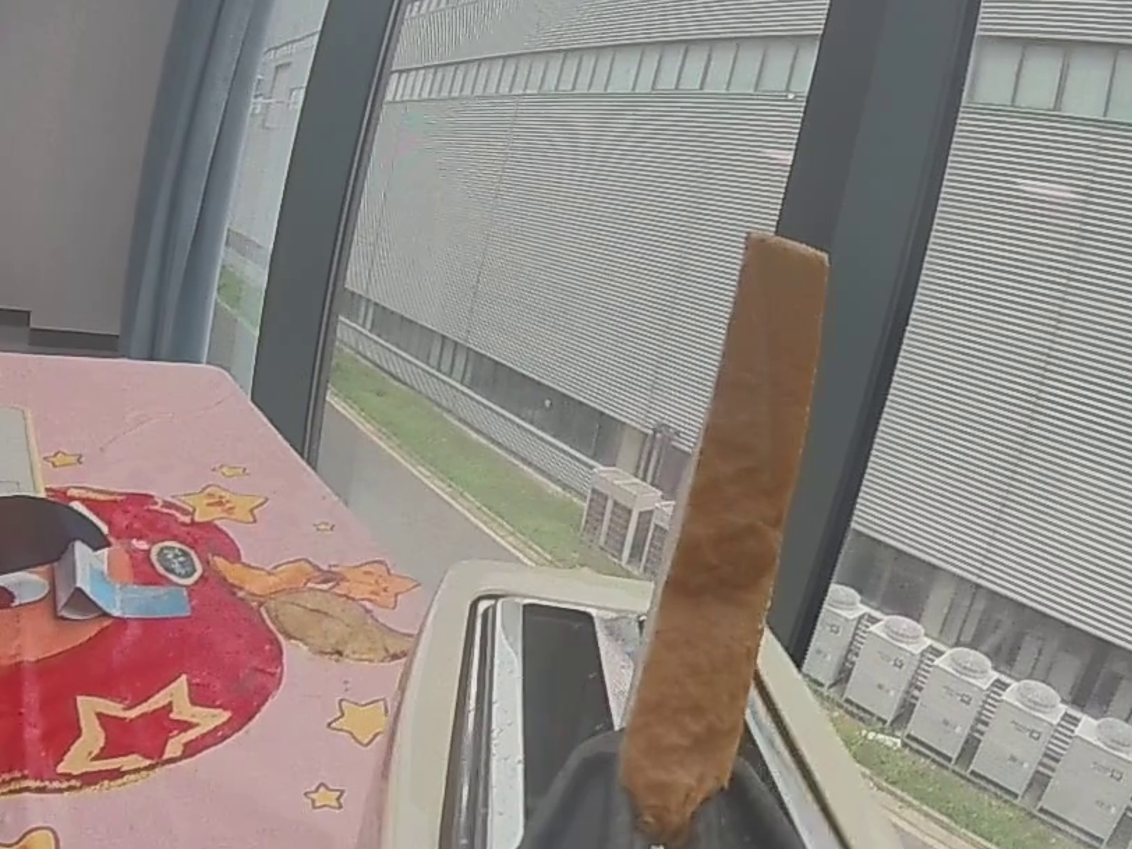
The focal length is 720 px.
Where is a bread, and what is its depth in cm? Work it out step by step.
Position in the image: (728, 537)
Edge pixels: (674, 530), (780, 555)
Span in pixels = √((780 − 674)² + (555 − 530)²) = 109 px
Physical span ≈ 1.3 cm
Depth = focal length × physical span ÷ span in pixels = 720 × 1.3 ÷ 109 = 8.6 cm
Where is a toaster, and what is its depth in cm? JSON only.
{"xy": [533, 757], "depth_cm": 17.2}
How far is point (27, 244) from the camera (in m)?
2.891
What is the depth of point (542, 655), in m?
0.221
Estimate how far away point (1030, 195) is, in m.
0.602
